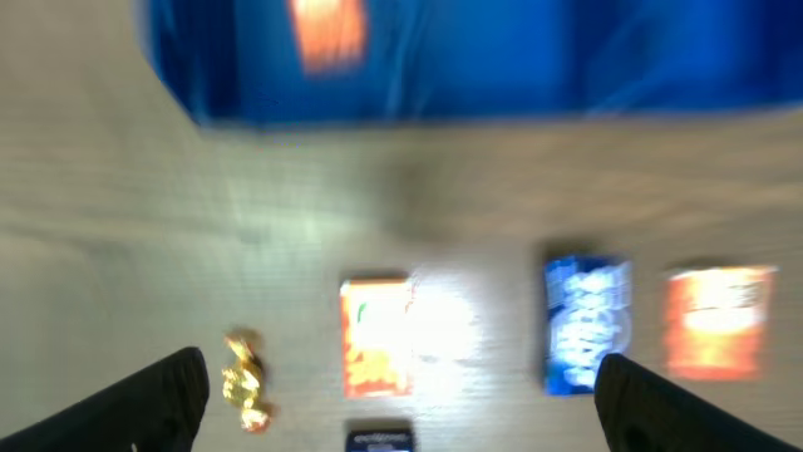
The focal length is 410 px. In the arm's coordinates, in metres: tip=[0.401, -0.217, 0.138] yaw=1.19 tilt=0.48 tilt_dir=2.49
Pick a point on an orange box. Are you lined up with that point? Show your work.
Orange box: pixel (329, 29)
Going straight down, the gripper lands at: (375, 286)
Error right in the image ≈ -0.028 m
Error up in the image ≈ 0.148 m
Image right, in the arm's axes = (cos(yaw), sin(yaw)) = (cos(1.19), sin(1.19)) = (0.372, 0.928)
Image up, in the arm's axes = (-sin(yaw), cos(yaw)) = (-0.928, 0.372)
Move = error right · image right + error up · image up = -0.028 · (0.372, 0.928) + 0.148 · (-0.928, 0.372) = (-0.148, 0.029) m
Target = tip + move = (0.401, -0.217) + (-0.148, 0.029) = (0.253, -0.188) m
Distance to move = √((-0.148)² + 0.029²) = 0.151 m
Lined up (within 0.02 m)? 0.151 ≥ 0.02, so no
